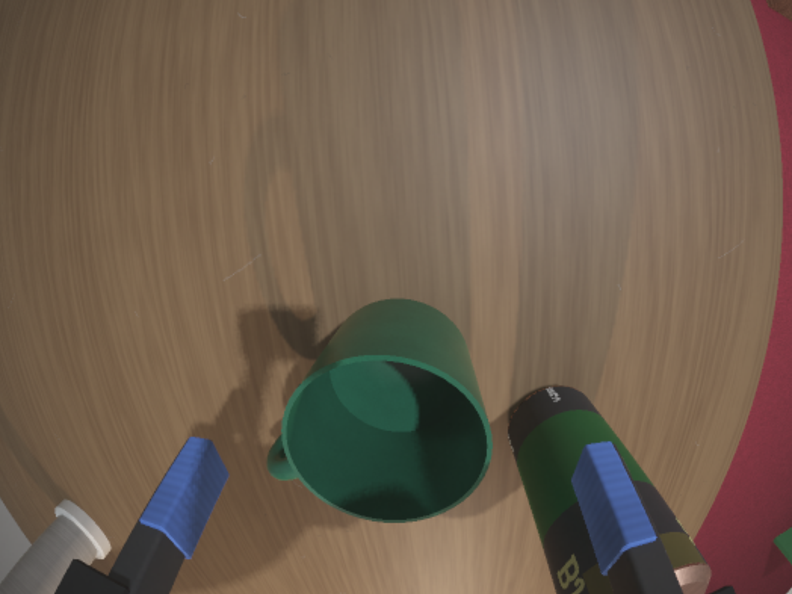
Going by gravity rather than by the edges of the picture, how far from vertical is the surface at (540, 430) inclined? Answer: 0°
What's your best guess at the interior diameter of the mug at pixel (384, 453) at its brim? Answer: 7.2 centimeters
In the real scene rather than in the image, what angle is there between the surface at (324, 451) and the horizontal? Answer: 90°
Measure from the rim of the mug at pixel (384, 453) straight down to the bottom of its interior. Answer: 6.6 centimeters
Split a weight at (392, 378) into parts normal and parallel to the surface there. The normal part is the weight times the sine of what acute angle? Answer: 90°
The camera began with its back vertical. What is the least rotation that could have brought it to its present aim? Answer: 76°
